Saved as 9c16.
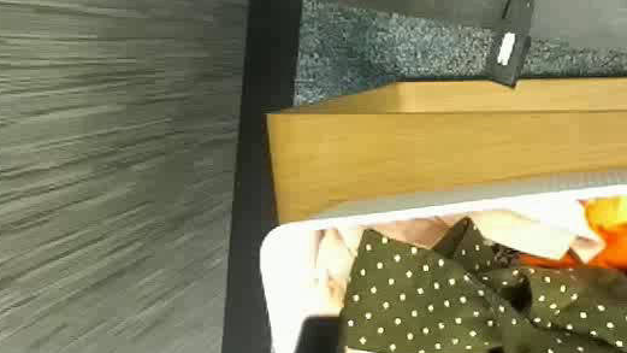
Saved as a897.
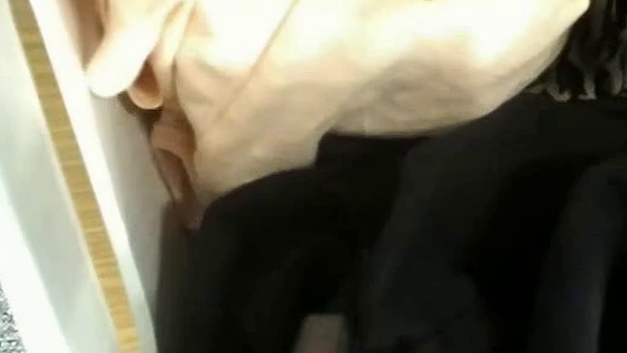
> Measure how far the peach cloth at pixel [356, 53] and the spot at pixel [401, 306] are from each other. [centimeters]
Roughly 6.1 cm.
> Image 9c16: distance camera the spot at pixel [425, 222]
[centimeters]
Around 65.6 cm.
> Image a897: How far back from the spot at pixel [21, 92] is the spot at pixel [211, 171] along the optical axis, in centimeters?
My estimate is 8.7 cm.
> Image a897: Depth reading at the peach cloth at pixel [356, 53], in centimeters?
20.9 cm or so.
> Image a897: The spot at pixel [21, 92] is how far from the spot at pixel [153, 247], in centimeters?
approx 8.4 cm
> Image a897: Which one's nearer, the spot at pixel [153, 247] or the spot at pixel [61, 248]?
The spot at pixel [61, 248] sits closer.
